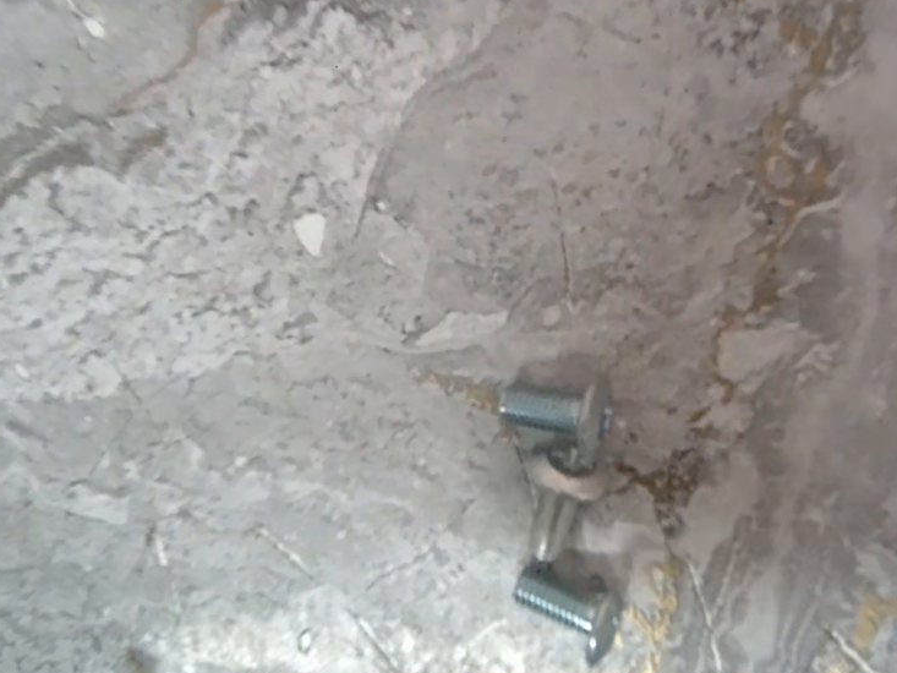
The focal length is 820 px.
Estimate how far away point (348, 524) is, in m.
0.134
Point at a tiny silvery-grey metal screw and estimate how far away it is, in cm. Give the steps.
Position in the image: (584, 602)
Endpoints: (529, 564), (613, 637)
Apparent span = sqrt((613 - 529)**2 + (637 - 564)**2) = 111 px
Actual span ~ 1.7 cm
Distance from the camera = focal length * actual span / apparent span = 820 * 1.7 / 111 = 12.6 cm
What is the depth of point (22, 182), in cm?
13.7
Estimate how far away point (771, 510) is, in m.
0.120
